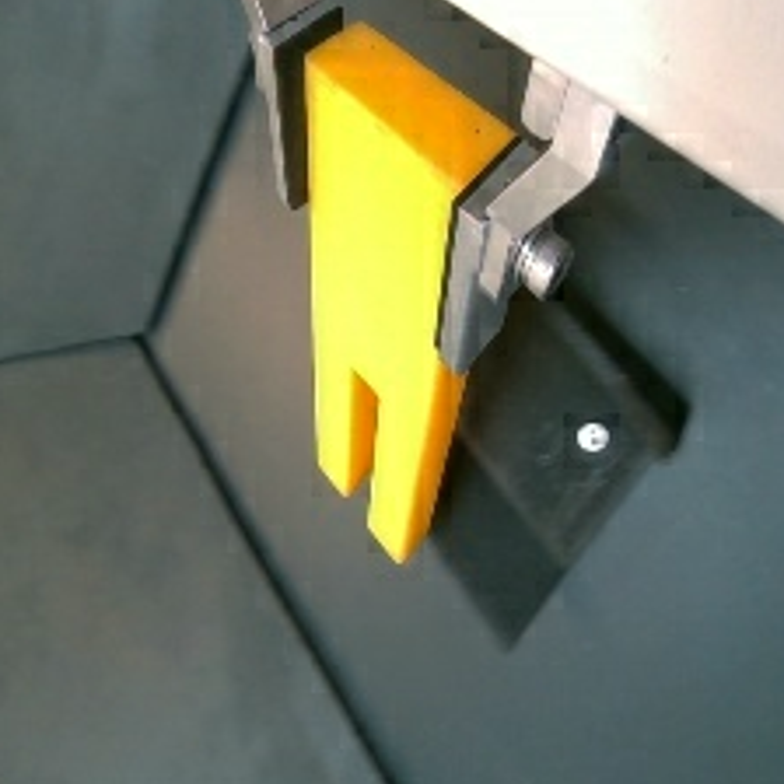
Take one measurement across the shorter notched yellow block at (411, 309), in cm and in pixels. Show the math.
Actual size ≈ 15.6 cm
Edges: (411, 57), (411, 551)
Size in pixels = 551 − 57 = 494 px
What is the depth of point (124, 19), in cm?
33.3
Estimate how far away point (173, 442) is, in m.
0.40
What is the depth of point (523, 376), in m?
0.26
